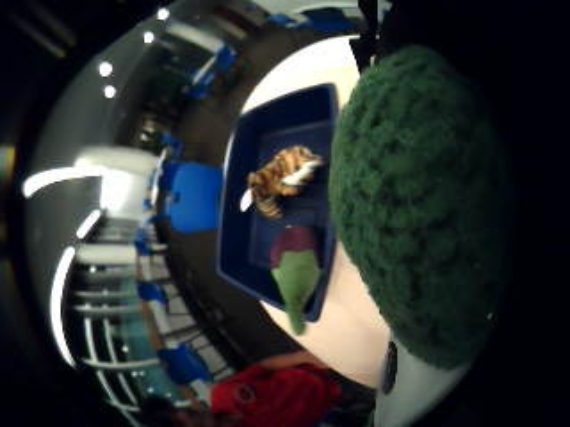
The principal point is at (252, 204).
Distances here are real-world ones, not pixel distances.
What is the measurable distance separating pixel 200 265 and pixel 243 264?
209.3 centimetres

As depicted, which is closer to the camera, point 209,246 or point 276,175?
point 276,175

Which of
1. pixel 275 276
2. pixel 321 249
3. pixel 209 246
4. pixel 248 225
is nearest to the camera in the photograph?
pixel 275 276

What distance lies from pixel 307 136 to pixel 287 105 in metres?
0.09

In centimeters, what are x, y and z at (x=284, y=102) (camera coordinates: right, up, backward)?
(7.2, 24.1, -27.3)

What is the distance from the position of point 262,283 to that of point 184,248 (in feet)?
9.06

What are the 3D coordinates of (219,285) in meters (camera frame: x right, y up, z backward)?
(-0.455, -1.112, -1.684)

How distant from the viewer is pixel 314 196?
0.905 feet

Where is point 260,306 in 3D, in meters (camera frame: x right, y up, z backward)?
(0.078, -1.068, -1.221)

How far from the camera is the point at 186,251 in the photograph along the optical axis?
96.05 inches

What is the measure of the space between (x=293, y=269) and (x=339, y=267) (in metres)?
0.14

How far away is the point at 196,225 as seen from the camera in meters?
0.73

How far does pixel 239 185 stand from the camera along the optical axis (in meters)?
0.35

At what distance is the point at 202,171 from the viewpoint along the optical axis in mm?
789

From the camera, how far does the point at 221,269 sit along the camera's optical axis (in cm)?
30.3

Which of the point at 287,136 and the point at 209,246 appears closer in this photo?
the point at 287,136

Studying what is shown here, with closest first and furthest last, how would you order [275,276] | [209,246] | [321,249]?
[275,276] → [321,249] → [209,246]

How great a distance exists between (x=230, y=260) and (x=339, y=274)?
246mm

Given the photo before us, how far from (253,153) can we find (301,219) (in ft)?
0.74

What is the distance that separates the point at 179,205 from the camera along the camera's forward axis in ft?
2.59

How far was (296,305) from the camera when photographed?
11.6 cm

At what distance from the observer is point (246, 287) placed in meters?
0.24

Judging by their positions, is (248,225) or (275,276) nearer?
(275,276)
